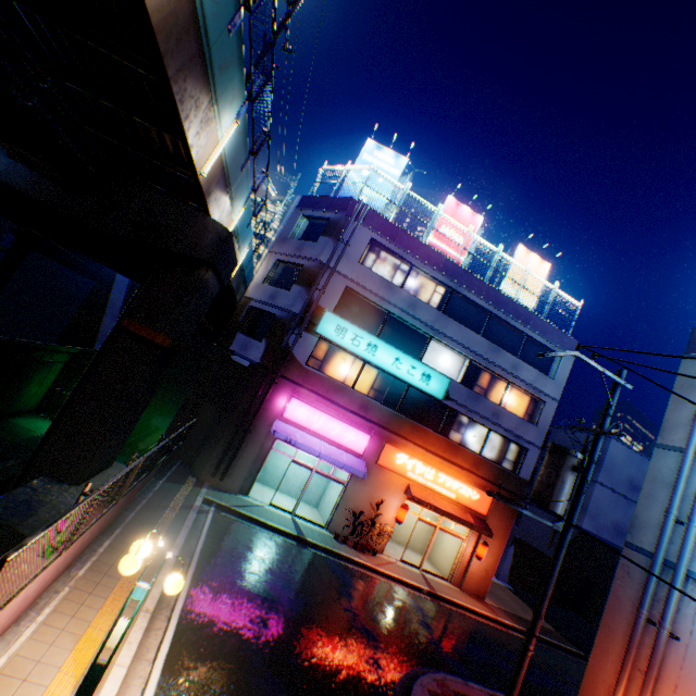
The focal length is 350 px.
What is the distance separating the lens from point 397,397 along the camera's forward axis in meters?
19.0

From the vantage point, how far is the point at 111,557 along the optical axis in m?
8.24

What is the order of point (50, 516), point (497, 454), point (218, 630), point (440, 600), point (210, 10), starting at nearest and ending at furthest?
point (210, 10) → point (218, 630) → point (50, 516) → point (440, 600) → point (497, 454)

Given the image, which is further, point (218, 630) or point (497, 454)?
point (497, 454)

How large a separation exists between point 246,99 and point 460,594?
22646 millimetres

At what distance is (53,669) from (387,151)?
23.7m

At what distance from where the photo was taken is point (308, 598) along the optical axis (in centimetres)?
1101

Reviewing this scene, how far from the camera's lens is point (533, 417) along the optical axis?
68.3 feet

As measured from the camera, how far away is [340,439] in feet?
57.3

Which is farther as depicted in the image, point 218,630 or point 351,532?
point 351,532

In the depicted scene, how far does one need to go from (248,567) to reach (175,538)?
2490mm

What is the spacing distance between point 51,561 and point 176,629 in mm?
3244

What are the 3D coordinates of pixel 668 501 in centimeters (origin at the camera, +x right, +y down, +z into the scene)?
(841, 404, 914)

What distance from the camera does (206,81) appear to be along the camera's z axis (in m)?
7.37

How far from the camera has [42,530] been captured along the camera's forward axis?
15.3ft

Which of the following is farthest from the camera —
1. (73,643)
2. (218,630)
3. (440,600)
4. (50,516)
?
(440,600)

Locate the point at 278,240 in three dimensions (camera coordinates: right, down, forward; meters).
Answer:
(-3.93, -6.10, 19.81)

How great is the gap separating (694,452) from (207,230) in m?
15.8

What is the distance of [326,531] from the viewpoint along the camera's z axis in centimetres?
1711

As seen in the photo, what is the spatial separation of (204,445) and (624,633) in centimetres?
1591

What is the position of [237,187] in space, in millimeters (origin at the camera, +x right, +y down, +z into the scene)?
(-4004, -5819, 12625)

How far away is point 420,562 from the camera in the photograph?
60.5ft
